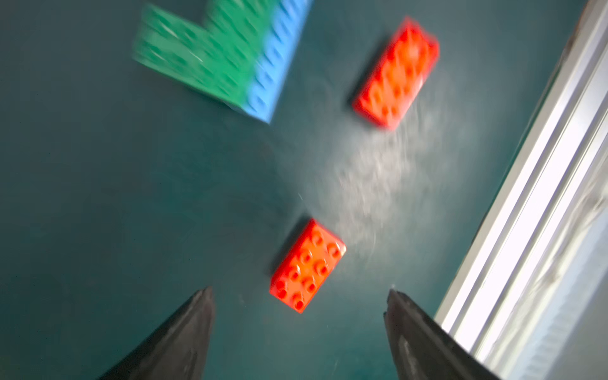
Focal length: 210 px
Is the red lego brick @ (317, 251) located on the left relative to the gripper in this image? No.
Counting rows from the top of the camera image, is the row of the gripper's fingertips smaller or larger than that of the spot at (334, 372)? Smaller.
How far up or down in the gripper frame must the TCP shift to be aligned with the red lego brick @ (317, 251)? Down 3 cm.
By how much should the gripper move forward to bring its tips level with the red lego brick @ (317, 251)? Roughly 7 cm.
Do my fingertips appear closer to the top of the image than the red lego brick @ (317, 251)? No.
